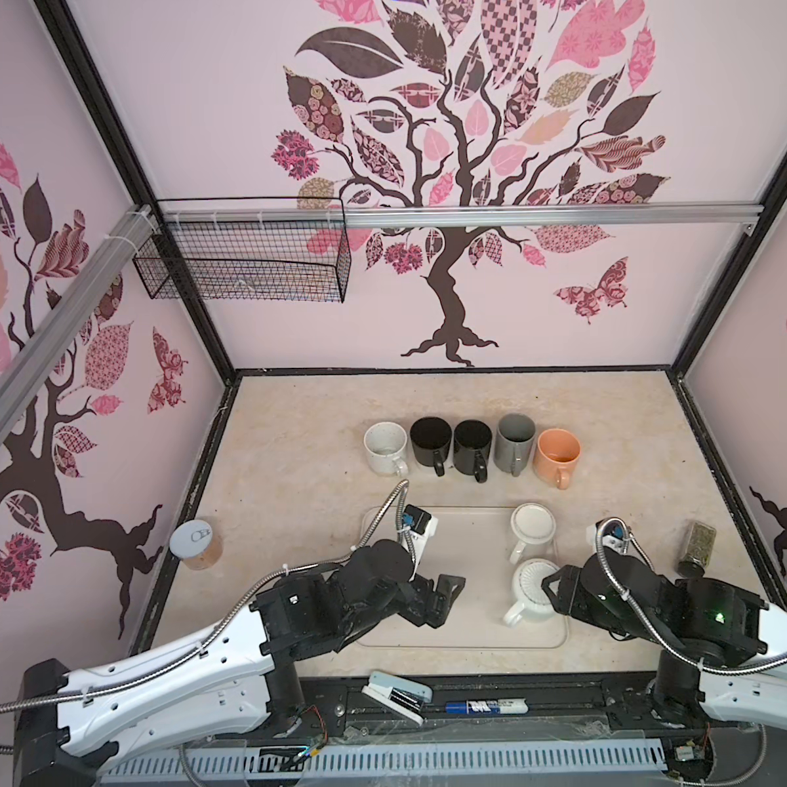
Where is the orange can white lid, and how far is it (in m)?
(195, 543), 0.878 m
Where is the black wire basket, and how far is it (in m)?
(240, 250), 0.974 m
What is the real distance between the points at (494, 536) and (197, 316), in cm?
82.1
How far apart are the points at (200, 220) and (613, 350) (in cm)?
101.0
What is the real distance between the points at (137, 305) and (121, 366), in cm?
11.5
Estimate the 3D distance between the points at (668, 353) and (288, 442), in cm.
100.6
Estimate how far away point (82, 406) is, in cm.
76.3
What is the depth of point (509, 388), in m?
1.205
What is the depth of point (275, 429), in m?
1.120
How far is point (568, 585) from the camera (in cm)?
65.8
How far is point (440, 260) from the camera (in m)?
1.053
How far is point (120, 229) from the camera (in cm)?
83.5
